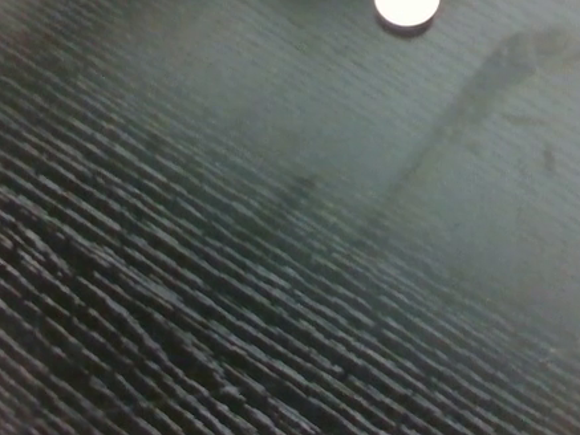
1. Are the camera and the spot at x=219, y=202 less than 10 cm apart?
no
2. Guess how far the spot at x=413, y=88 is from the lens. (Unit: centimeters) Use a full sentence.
Measured from the camera, the spot at x=413, y=88 is 26.6 cm away.
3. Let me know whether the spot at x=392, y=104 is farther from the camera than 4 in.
yes
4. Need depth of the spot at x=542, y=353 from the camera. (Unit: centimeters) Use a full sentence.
Seen from the camera, the spot at x=542, y=353 lies at a depth of 23.6 cm.
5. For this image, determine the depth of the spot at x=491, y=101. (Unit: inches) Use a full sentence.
The camera is separated from the spot at x=491, y=101 by 10.4 in.
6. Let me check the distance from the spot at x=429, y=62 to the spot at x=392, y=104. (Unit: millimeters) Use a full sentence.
The actual distance between the spot at x=429, y=62 and the spot at x=392, y=104 is close to 20 mm.
